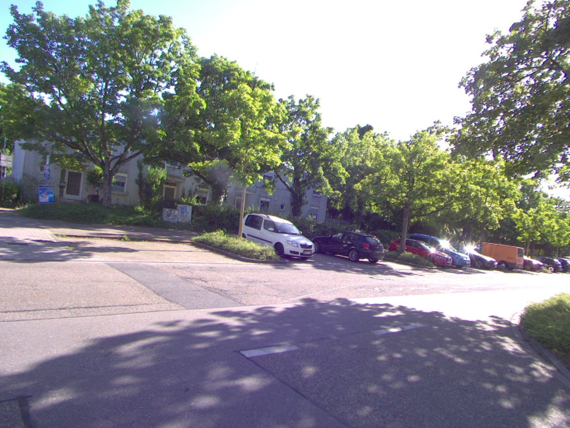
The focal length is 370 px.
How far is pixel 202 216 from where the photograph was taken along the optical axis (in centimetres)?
2351

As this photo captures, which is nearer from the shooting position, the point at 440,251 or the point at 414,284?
the point at 414,284

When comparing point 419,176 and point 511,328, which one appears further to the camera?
point 419,176

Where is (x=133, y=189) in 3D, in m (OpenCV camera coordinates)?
(-11.73, -1.79, 29.72)

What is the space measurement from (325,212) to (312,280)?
32853 mm

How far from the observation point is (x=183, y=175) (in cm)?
3211

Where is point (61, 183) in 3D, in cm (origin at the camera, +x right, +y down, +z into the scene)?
(-1549, -204, 2695)

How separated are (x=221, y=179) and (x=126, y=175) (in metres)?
9.67

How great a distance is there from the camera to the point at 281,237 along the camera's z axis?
15.1 m

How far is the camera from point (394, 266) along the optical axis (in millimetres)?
18570

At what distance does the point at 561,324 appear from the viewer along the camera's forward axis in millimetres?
5968

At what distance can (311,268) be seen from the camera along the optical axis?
45.5 ft

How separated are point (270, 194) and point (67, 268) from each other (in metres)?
25.3

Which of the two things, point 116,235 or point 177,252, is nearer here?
point 177,252

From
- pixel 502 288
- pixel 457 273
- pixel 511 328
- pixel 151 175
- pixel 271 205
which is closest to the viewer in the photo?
pixel 511 328

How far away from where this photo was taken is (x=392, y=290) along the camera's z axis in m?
10.1

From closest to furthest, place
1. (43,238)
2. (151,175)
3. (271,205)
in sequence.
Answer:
(43,238) < (151,175) < (271,205)

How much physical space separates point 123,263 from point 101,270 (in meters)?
1.52

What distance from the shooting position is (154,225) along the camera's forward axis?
19826 millimetres

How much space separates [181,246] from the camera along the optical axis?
1473cm

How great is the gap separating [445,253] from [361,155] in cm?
1138

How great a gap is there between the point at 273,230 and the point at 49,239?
300 inches

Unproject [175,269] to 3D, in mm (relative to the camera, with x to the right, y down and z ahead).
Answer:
(-2852, 1391, 9827)
